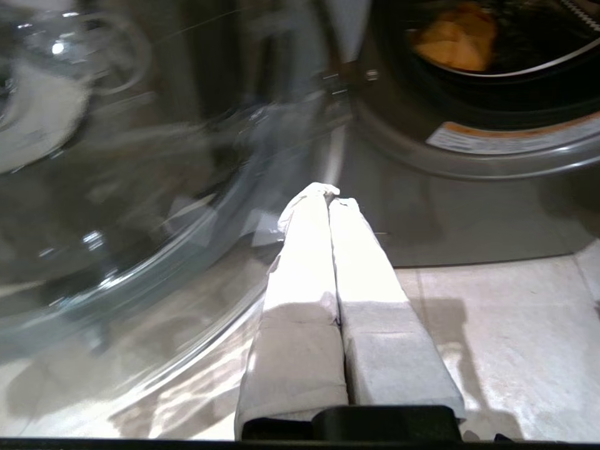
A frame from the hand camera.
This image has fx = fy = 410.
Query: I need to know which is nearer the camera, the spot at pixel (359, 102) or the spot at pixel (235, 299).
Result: The spot at pixel (359, 102).
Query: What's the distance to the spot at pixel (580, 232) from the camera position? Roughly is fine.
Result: Roughly 742 mm.
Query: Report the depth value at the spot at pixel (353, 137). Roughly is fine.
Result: Roughly 508 mm.
